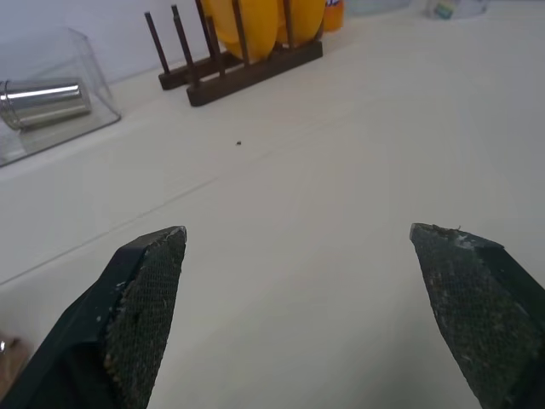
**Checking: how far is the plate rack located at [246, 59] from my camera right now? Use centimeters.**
41.4

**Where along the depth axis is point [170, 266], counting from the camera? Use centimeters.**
9.0

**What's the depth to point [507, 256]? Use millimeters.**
72

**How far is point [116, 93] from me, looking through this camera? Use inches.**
19.4

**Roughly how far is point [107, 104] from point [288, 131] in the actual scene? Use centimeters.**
28.6

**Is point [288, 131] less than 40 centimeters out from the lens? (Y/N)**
Y

